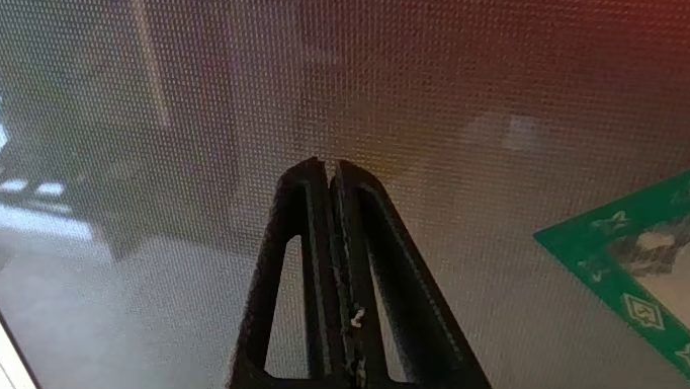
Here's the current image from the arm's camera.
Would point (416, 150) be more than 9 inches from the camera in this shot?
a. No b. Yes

b. Yes

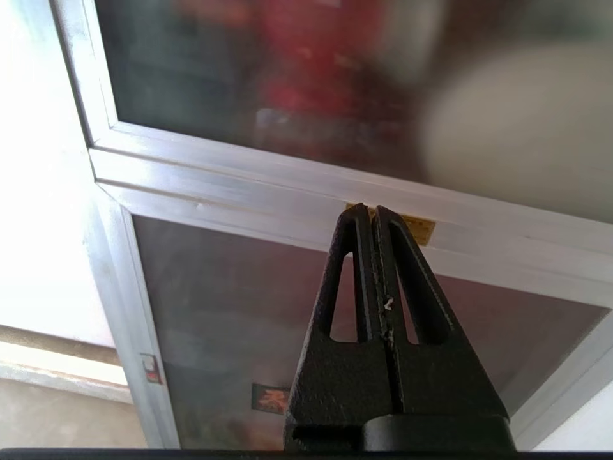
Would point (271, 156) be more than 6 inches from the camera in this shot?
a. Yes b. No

a. Yes

